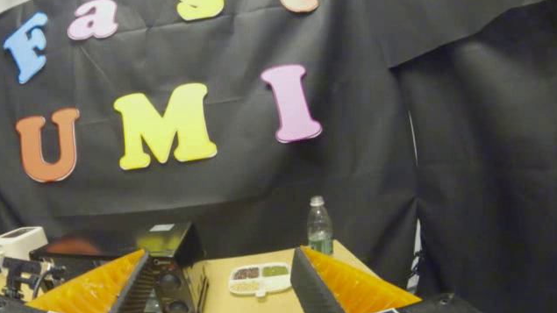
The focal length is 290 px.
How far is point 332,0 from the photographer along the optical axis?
998mm

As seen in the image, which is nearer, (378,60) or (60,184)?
(60,184)

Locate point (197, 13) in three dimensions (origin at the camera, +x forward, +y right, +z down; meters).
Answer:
(0.933, -0.293, -0.646)

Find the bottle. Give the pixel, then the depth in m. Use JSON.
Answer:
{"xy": [319, 226], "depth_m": 0.640}

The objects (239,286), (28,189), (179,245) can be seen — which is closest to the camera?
(179,245)

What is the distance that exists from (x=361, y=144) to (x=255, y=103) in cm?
43.1

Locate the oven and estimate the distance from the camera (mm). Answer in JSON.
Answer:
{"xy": [172, 270], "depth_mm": 434}

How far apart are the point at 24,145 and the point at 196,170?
75.1 cm

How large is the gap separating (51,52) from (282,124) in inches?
40.38

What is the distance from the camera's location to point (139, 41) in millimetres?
891

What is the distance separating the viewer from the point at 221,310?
52.1 centimetres

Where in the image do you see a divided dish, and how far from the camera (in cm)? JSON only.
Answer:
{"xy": [260, 278], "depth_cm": 64.6}

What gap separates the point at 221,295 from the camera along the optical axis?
59.3cm

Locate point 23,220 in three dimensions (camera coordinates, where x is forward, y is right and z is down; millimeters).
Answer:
(750, -1023, 330)

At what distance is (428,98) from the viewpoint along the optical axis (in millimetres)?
887

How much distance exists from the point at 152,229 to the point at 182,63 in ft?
2.25

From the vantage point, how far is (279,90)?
0.97 m

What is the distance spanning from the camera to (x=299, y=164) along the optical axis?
38.64 inches

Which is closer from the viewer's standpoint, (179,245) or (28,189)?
(179,245)

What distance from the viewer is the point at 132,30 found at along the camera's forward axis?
2.890 feet

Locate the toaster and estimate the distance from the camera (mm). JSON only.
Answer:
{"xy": [18, 244], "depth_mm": 533}
